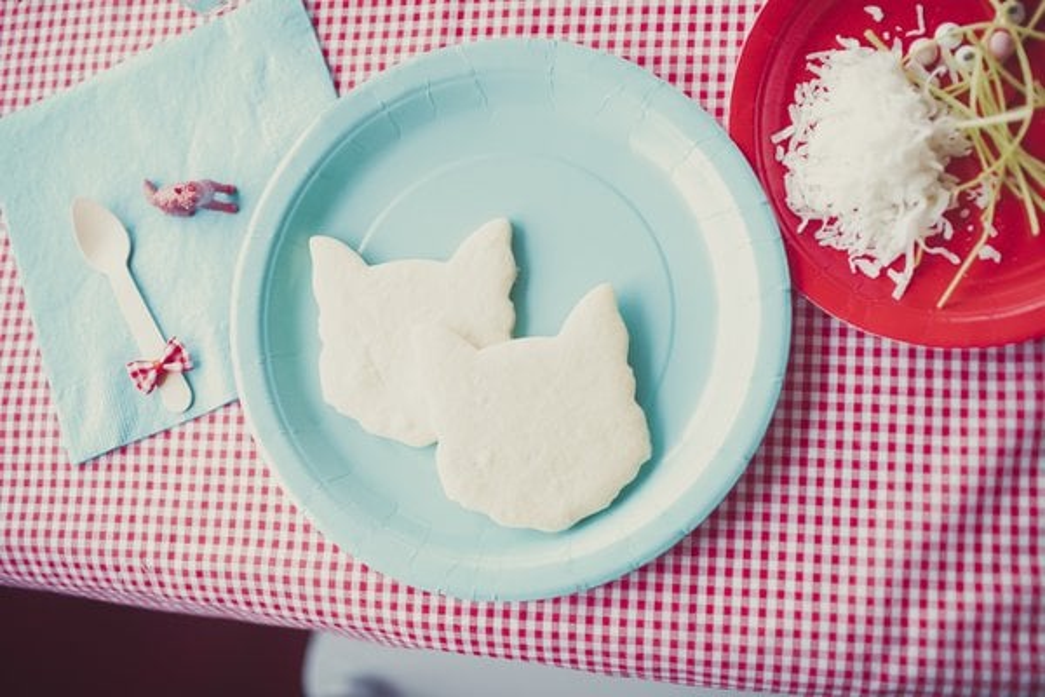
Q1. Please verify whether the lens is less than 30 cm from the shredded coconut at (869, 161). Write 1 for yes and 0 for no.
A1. 0

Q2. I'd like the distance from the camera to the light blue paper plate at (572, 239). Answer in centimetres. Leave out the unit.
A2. 56.7

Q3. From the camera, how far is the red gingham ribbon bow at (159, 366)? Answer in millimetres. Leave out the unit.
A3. 589

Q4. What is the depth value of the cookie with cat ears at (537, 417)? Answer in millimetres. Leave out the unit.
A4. 547

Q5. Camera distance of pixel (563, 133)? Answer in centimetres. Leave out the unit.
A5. 57.1

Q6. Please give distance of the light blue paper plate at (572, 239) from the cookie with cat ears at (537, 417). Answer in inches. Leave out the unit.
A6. 3.0

